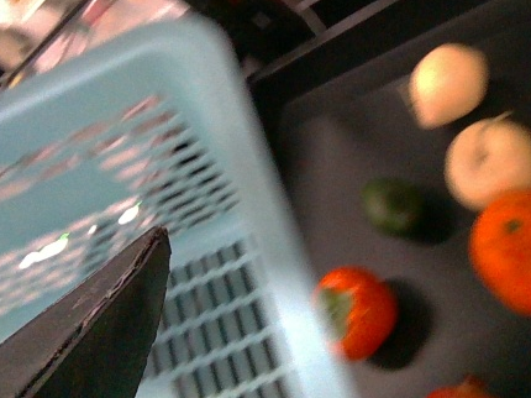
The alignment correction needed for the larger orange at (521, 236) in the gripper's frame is 13.4 centimetres to the right and 17.2 centimetres down.
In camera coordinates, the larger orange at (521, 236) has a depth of 35.7 centimetres.
